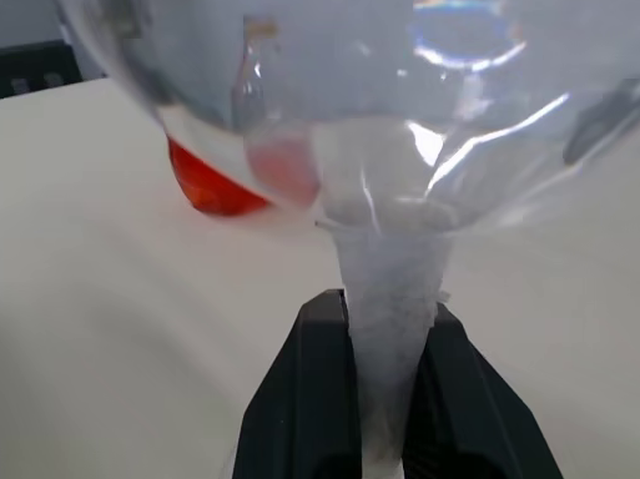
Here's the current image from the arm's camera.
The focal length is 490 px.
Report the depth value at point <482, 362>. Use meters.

About 0.067 meters.

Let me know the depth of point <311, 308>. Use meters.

Approximately 0.075 meters.

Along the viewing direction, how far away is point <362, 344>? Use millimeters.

Somewhere near 69 millimeters.

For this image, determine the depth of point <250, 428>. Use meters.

Roughly 0.060 meters from the viewpoint.

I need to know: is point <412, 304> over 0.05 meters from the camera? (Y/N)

Y

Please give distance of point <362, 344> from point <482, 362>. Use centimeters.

Best guess: 1.7 centimeters.

